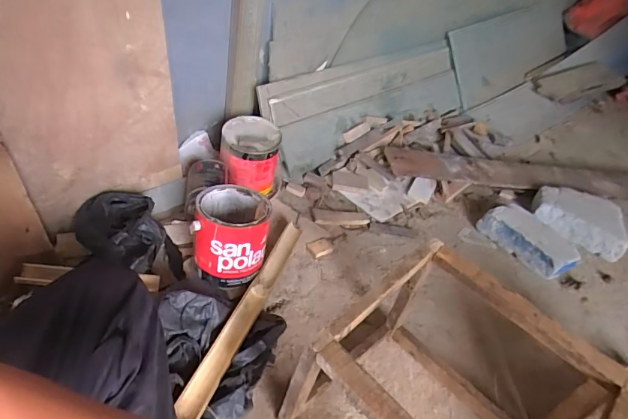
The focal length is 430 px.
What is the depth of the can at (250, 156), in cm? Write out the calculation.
Edge pixels: (259, 116), (260, 193)
Actual size ≈ 20.2 cm
Size in the image = √((260 - 259)² + (193 - 116)²) = 77 px
Distance = focal length × actual size / size in the image = 430 × 20.2 / 77 = 112.8 cm
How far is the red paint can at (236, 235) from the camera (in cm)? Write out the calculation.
Edge pixels: (231, 184), (231, 288)
Actual size ≈ 21.8 cm
Size in the image = 288 - 184 = 104 px
Distance = focal length × actual size / size in the image = 430 × 21.8 / 104 = 90.1 cm
